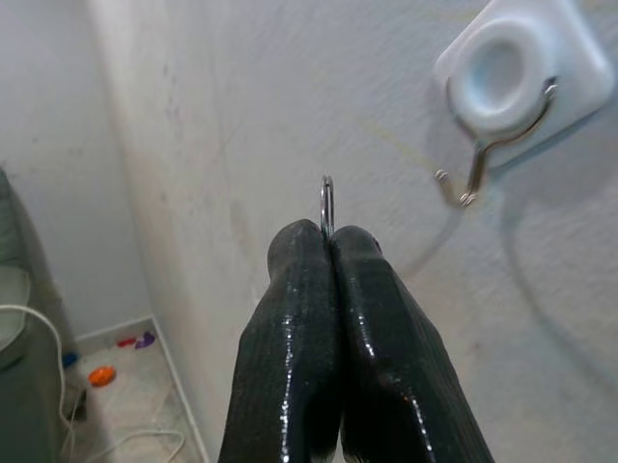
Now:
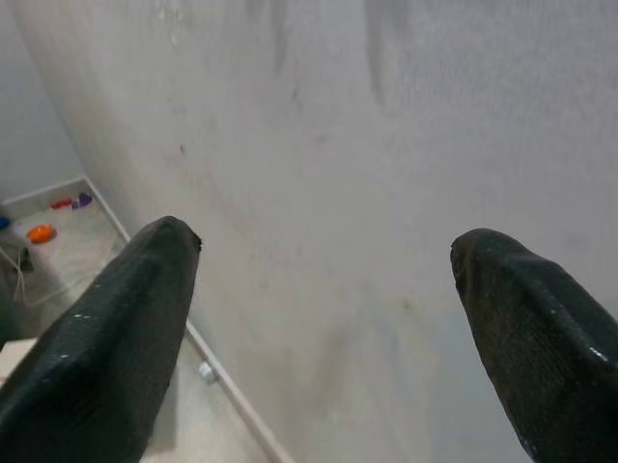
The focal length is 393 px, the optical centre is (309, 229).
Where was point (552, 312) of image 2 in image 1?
on the gripper
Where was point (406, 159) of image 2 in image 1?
out of view
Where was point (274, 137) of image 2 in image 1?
out of view
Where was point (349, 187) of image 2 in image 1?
out of view
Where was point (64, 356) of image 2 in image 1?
on the gripper
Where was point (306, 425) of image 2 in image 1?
out of view
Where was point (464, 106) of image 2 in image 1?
out of view
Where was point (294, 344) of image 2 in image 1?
out of view
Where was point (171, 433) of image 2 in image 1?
out of view
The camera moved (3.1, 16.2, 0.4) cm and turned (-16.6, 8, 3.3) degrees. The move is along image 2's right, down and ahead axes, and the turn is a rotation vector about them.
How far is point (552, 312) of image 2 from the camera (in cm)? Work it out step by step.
Same point in image 1: it moves with the camera, so can't triangulate
Estimated depth ≈ 6.5 cm
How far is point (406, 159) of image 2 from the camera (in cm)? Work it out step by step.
Same point in image 1: out of view, so can't triangulate
Estimated depth ≈ 20.2 cm
